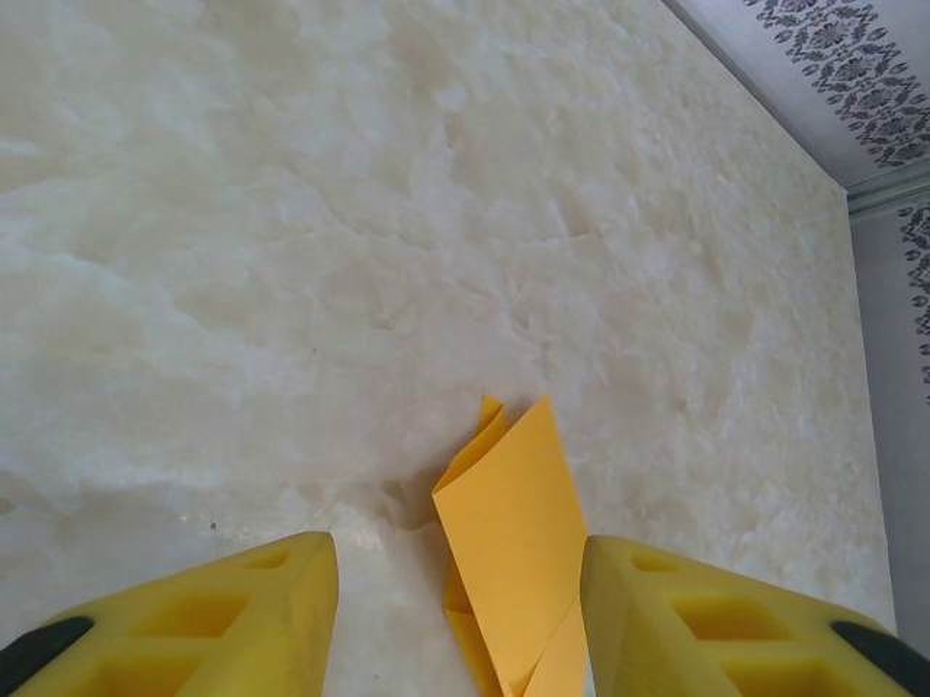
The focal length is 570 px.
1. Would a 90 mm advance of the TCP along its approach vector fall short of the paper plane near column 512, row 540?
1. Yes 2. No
1
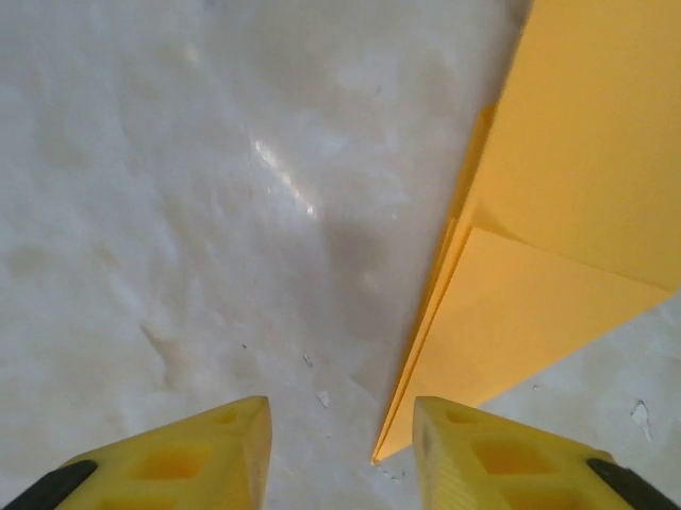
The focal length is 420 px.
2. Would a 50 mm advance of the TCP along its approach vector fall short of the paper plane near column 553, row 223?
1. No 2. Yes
2
